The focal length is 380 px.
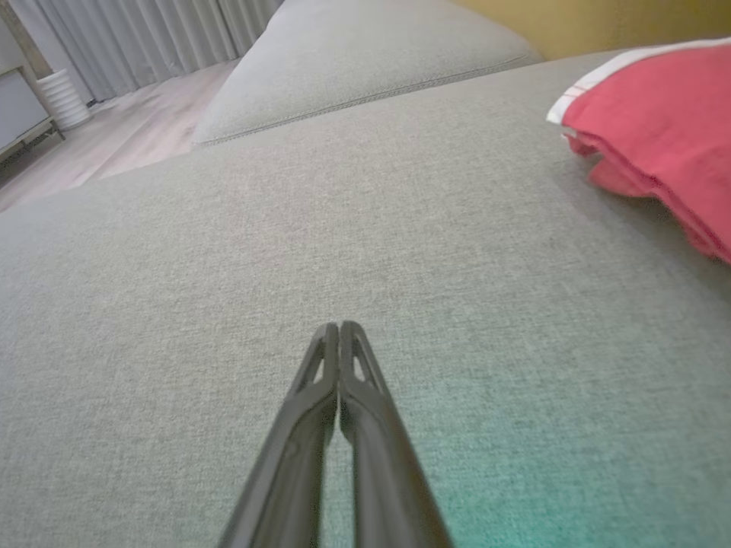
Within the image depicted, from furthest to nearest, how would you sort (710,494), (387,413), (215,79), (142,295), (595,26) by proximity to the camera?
(215,79), (595,26), (142,295), (710,494), (387,413)

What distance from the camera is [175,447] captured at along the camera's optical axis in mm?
131

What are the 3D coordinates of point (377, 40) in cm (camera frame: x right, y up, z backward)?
(1.7, 37.0, -62.6)

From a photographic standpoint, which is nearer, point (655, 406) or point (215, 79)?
point (655, 406)

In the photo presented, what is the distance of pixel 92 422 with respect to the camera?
0.472 ft

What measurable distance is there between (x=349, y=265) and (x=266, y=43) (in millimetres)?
983

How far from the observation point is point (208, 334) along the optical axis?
16.5cm

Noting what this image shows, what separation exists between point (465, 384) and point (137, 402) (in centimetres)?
13.2

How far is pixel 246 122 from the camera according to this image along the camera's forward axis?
0.55 metres

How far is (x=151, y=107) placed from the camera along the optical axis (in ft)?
8.26

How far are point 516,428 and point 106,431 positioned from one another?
156mm

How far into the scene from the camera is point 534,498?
0.11 meters

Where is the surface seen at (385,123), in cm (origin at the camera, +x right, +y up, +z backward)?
(1.5, 11.6, -30.4)

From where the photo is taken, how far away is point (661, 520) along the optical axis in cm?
9.7

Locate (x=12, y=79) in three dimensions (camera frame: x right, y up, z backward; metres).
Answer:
(-2.144, 1.197, -2.132)

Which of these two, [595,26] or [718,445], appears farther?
[595,26]

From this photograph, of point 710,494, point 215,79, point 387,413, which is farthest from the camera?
point 215,79

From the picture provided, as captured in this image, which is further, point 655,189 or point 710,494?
point 655,189

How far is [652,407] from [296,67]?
0.67 meters

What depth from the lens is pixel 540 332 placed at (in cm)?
14.0

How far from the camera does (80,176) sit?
1.74 meters

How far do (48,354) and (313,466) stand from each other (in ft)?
0.63

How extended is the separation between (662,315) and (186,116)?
8.055 feet
